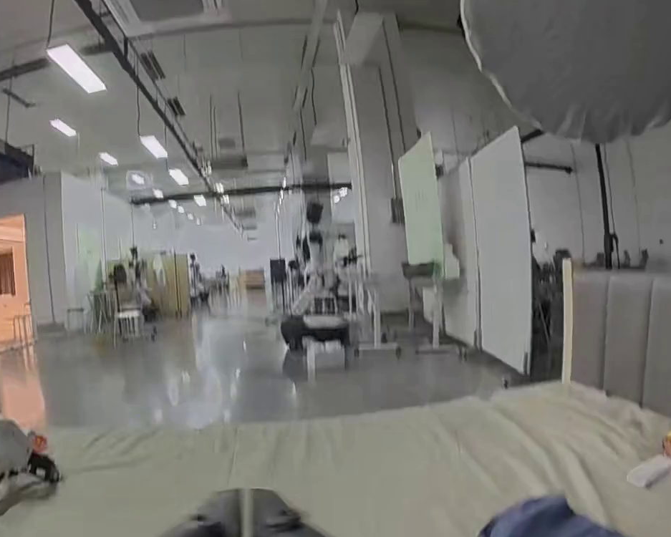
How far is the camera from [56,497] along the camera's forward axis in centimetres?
55.1

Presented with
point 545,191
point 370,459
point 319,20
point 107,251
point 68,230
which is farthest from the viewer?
point 545,191

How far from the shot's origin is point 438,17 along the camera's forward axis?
19.513ft

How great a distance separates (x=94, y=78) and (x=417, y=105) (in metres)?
5.148

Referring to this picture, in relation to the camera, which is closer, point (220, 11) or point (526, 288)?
point (526, 288)

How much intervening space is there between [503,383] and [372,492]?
245.5 centimetres

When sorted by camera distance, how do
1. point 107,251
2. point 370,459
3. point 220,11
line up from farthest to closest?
point 107,251 > point 220,11 > point 370,459

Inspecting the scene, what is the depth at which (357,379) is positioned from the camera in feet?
10.338

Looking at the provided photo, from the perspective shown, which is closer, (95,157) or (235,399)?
(235,399)

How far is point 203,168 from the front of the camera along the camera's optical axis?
7.403 meters

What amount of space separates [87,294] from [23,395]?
3.873 meters

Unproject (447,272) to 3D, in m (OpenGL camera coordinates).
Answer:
(1.092, -0.023, -3.912)

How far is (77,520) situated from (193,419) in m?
2.048

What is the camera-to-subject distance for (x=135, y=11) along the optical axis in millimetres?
2803

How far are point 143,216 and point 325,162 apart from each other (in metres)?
3.602

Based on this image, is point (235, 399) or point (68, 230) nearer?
point (235, 399)

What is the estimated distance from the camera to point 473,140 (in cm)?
717.9

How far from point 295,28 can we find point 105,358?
571.2 cm

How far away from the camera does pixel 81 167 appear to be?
6.751 metres

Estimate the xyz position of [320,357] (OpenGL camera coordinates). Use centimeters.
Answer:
(-12.0, -76.8, -346.0)

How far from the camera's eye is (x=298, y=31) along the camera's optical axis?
5989mm

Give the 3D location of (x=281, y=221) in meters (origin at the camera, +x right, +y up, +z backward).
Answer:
(-0.969, 0.870, -7.421)

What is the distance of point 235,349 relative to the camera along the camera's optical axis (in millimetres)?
4496
